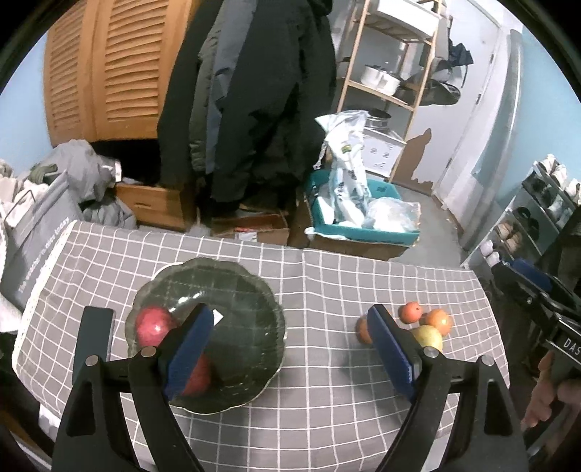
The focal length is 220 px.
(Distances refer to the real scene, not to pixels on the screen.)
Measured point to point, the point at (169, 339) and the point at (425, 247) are 1442 mm apart.
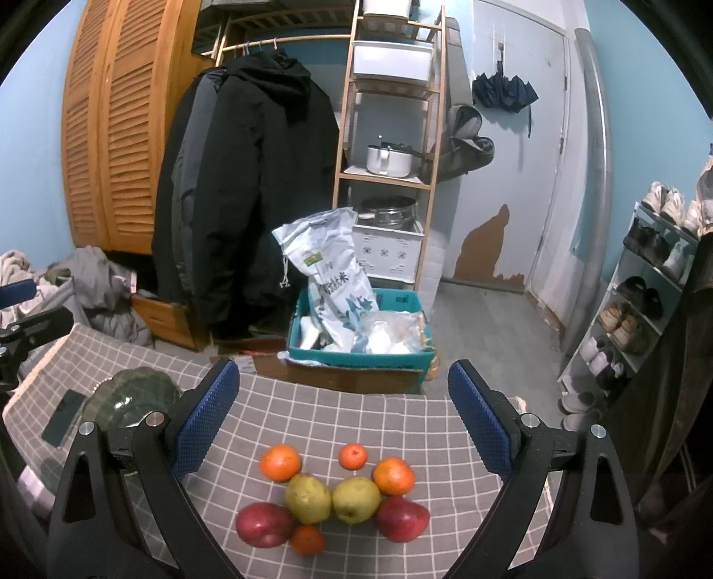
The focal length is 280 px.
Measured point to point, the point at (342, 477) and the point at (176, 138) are 874 mm apart.
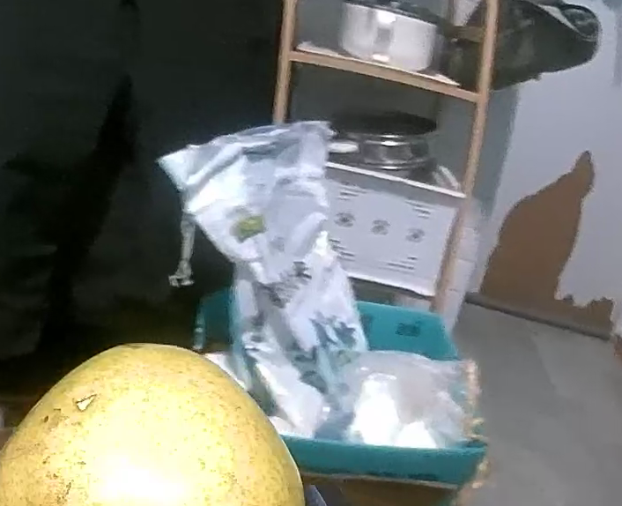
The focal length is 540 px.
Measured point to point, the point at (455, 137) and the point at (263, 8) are 439 mm apart.
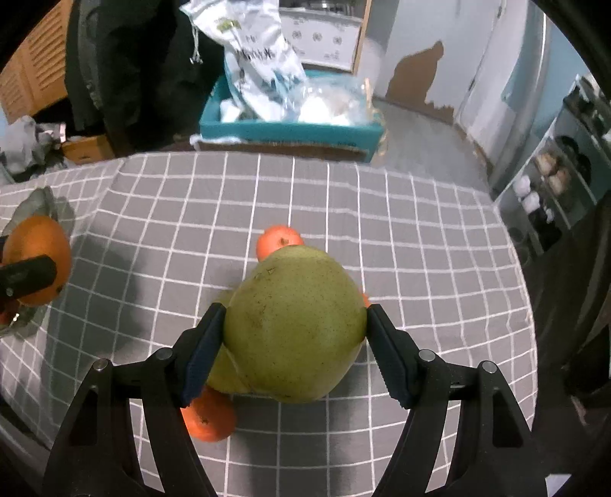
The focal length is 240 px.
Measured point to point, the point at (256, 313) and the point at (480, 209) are 354 mm apart.
